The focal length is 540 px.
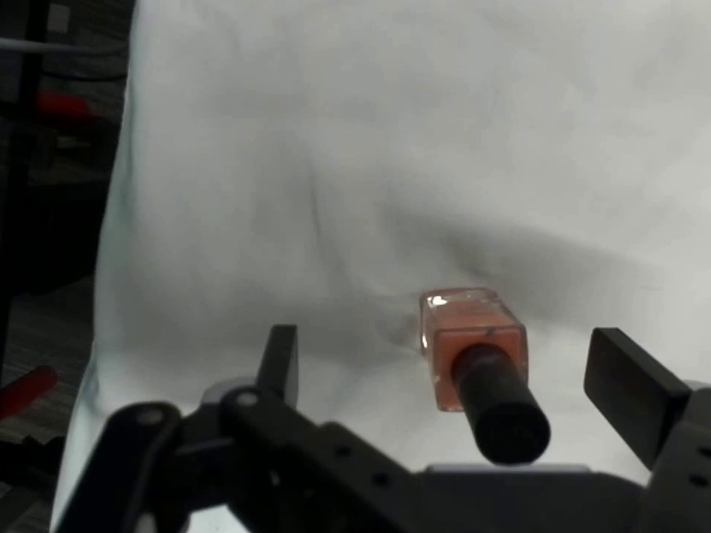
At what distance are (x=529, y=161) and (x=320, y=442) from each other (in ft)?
0.435

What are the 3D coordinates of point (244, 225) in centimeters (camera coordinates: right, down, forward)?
(-4.0, -1.5, 19.5)

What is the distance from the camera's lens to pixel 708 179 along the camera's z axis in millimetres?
187

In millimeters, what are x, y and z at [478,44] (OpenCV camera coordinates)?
(40, -73, 179)

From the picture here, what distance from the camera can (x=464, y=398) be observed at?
0.494 ft

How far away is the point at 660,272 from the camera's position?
194 mm

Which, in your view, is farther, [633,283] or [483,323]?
[633,283]

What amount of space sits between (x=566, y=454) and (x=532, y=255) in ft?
0.263

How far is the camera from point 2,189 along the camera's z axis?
0.816 ft

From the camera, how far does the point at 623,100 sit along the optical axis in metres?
0.182

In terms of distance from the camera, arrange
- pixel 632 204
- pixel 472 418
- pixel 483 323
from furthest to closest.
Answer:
pixel 632 204 → pixel 483 323 → pixel 472 418

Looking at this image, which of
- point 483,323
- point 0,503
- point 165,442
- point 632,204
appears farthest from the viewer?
point 0,503

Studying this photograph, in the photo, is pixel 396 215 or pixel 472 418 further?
pixel 396 215

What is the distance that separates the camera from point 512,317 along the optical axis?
0.569 feet

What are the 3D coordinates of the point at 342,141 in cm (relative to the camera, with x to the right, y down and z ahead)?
(-0.5, -4.3, 18.7)

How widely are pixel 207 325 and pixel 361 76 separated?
0.106 metres

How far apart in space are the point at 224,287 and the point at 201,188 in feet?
0.121

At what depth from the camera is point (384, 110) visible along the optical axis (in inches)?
7.28

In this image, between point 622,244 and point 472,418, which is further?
point 622,244

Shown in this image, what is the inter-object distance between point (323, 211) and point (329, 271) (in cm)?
2.2

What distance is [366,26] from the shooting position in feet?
0.587

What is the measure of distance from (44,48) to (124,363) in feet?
0.479

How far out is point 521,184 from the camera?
0.189 metres
